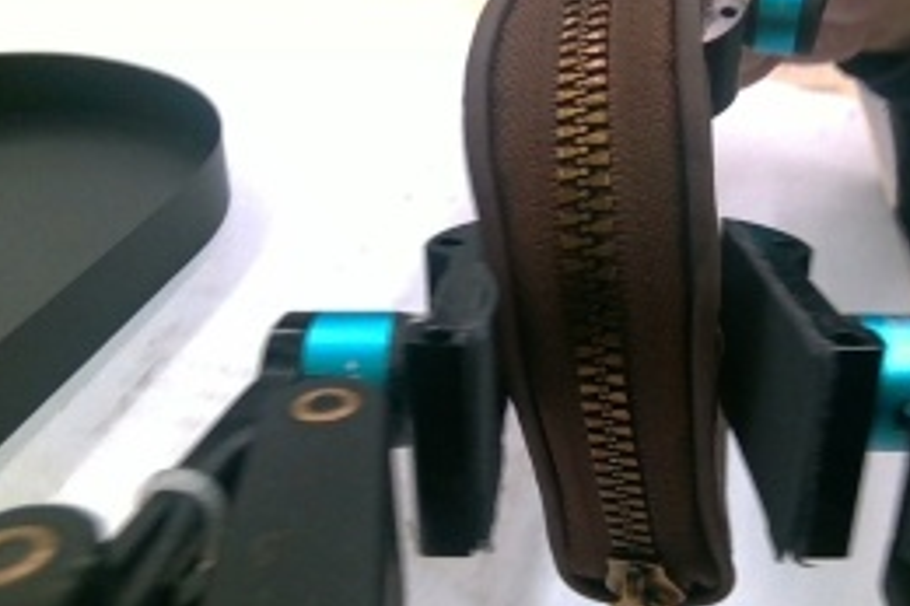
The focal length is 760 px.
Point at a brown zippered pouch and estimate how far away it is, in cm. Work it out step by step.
Position in the image: (586, 75)
Opposite edges: (502, 296), (718, 281)
Apparent size = √((718 - 502)² + (296 - 281)²) = 217 px
Physical size ≈ 2.5 cm
Distance = focal length × physical size / apparent size = 760 × 2.5 / 217 = 8.8 cm
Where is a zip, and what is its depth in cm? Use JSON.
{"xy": [586, 225], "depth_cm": 8.6}
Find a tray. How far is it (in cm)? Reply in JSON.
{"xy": [15, 180], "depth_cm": 30.5}
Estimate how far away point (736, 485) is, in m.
0.233
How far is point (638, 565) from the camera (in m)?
0.099
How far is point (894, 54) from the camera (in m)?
0.333
